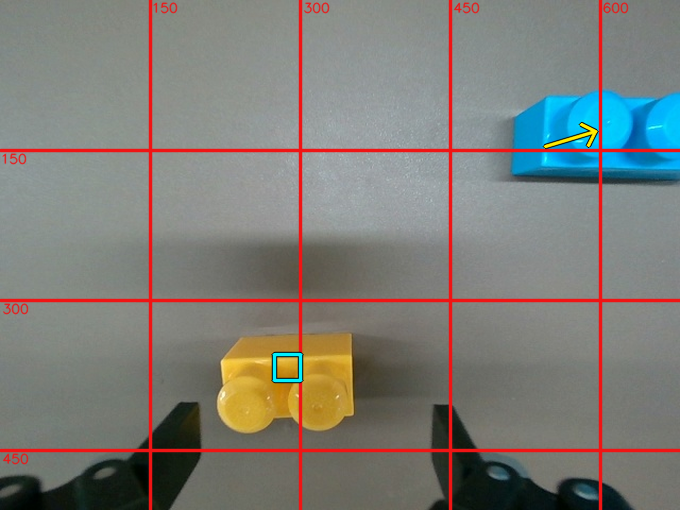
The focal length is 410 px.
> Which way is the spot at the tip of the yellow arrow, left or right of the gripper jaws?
right
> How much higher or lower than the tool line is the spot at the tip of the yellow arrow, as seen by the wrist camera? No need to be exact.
I'd say 11 cm up.
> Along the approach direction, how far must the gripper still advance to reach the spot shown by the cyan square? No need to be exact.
About 3 cm, forward only.
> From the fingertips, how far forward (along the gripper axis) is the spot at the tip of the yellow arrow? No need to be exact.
Something like 1 cm.
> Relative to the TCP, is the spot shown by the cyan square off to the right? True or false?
false
